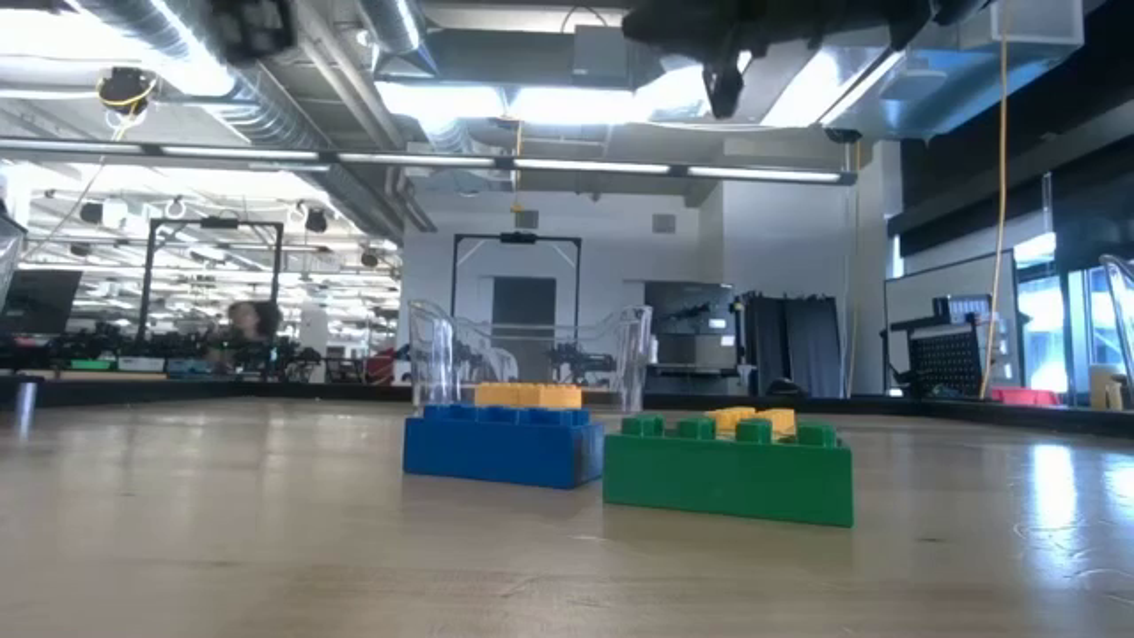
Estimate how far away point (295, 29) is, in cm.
40.6
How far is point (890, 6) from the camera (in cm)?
41.4
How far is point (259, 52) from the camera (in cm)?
39.4
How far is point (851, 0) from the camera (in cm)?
40.8
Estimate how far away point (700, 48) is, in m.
0.431
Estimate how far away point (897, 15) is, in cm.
42.3
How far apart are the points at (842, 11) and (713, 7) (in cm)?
9.6
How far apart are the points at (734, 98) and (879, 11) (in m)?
0.113
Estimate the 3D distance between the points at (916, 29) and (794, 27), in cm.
8.5
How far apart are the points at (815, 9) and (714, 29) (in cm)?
7.2
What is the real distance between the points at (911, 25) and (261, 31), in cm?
45.6
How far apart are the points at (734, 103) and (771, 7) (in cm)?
8.9
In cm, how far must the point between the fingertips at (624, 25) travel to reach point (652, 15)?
2.3
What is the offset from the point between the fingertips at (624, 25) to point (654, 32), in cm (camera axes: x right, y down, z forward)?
2.1, 0.9, -0.7
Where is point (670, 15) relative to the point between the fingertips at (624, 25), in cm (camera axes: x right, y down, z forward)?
3.1, 0.1, -1.7
